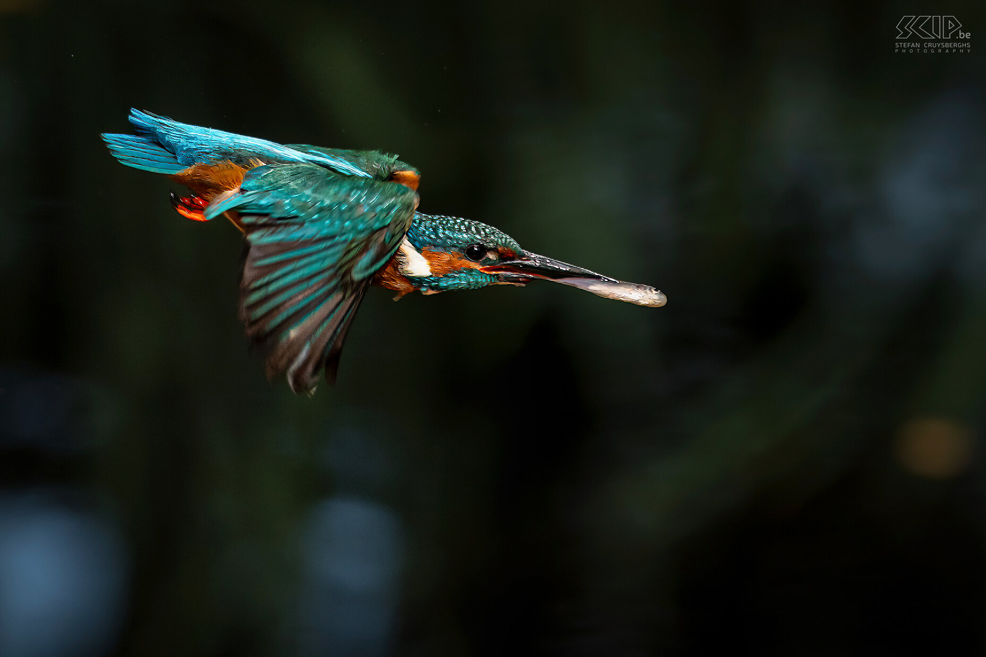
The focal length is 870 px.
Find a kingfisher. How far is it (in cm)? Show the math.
Pixel: (330, 236)
Edges: (109, 149), (662, 303)
Apparent span = sqrt((662 - 109)^2 + (303 - 149)^2) = 574 px
Actual span: about 17.0 cm
Distance = focal length * actual span / apparent span = 870 * 17.0 / 574 = 25.8 cm
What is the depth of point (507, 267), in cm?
28.1
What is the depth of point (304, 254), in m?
0.245
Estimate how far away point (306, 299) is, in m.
0.241
